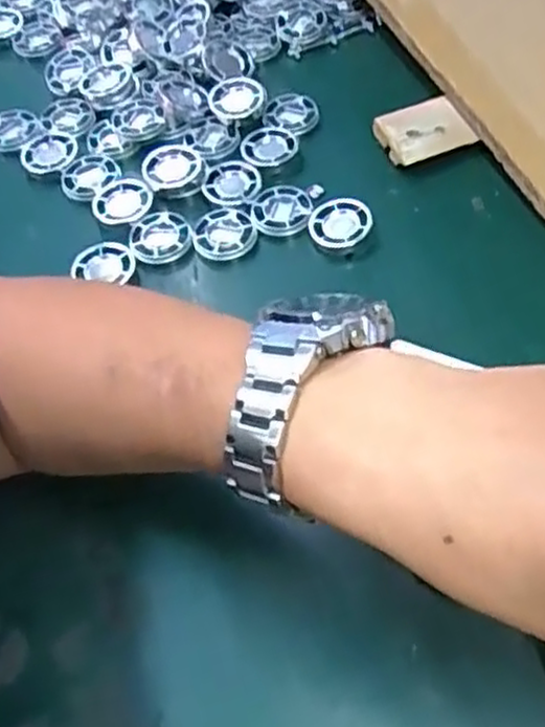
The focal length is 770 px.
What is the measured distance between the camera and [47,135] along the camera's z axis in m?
0.545

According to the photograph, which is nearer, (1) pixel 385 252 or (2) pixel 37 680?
(2) pixel 37 680

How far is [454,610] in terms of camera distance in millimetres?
348

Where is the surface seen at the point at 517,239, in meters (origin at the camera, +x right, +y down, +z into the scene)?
(0.151, -0.077, 0.464)

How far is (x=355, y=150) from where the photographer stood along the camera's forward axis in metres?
0.511

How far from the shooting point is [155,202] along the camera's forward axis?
0.503 m

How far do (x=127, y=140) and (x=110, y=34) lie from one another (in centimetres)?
11.2

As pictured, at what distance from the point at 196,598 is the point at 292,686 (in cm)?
5.9

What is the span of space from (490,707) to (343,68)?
44.8cm

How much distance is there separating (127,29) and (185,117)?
4.12 inches

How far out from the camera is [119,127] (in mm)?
537

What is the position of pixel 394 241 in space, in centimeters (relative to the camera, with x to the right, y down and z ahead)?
(7.7, -7.7, 47.3)

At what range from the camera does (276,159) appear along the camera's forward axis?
51.7 cm

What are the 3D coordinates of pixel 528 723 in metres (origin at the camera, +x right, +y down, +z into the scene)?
(0.108, 0.150, 0.324)

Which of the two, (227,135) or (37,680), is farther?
(227,135)

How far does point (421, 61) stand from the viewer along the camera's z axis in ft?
1.746

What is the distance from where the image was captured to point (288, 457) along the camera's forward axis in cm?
22.7

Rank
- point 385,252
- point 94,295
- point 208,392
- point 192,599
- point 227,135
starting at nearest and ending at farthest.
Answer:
1. point 208,392
2. point 94,295
3. point 192,599
4. point 385,252
5. point 227,135

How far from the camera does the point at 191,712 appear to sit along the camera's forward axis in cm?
34.0

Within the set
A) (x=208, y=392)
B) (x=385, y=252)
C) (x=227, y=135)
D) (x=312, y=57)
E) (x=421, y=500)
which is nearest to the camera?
(x=421, y=500)

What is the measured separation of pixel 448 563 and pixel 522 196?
336 mm

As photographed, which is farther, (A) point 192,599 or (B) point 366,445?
(A) point 192,599

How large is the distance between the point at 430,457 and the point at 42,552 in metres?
0.238
